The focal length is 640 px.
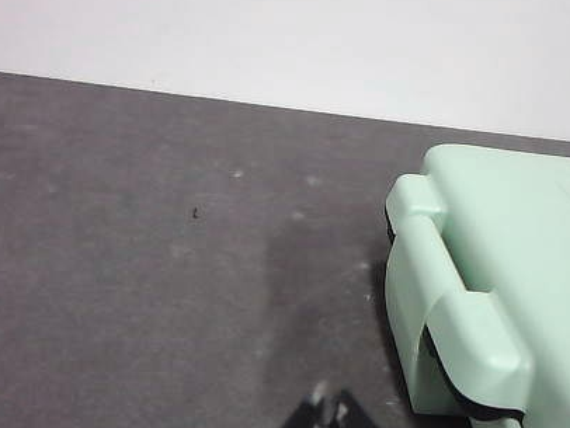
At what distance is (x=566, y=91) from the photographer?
72.3 centimetres

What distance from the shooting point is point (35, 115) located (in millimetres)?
588

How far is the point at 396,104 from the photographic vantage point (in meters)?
0.716

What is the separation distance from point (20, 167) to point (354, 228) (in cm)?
24.9

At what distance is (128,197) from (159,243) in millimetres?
69

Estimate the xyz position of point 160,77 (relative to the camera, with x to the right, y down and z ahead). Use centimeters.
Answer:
(-12.9, -14.2, 69.2)

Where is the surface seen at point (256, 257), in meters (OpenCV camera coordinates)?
(-0.019, 0.028, 0.415)

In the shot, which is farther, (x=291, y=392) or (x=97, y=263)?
(x=97, y=263)

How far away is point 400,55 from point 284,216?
1.004 feet

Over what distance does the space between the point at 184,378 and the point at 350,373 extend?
8.3 centimetres

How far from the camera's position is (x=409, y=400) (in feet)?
1.010

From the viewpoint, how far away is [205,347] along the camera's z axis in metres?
0.328

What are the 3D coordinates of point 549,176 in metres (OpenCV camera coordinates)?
(0.156, -0.023, 0.369)

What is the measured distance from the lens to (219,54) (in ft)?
2.247

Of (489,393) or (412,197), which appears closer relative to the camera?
(489,393)

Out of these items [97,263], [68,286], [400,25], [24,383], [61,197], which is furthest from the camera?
[400,25]

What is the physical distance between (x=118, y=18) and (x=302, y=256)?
37.1cm

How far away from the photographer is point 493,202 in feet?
1.063

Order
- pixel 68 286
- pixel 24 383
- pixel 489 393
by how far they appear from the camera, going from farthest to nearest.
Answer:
pixel 68 286 > pixel 24 383 > pixel 489 393

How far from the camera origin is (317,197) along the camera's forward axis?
0.511 metres

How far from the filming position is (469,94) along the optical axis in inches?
28.22

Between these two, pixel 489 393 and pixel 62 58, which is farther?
pixel 62 58

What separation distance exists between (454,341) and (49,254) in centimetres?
25.2
